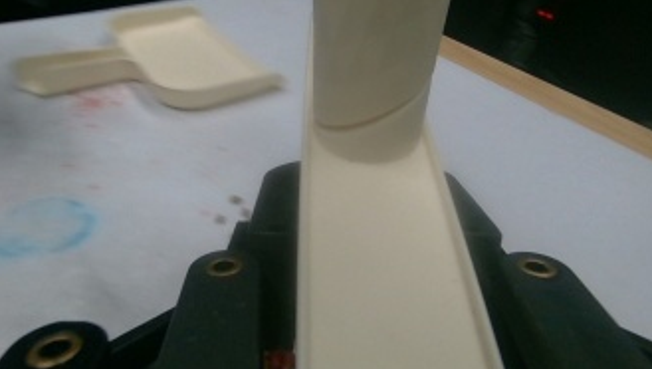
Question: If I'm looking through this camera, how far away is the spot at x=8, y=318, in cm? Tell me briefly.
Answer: 18.8 centimetres from the camera.

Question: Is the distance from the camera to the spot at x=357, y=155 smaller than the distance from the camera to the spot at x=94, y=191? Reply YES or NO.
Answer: YES

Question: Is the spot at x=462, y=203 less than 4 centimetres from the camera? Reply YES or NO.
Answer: NO

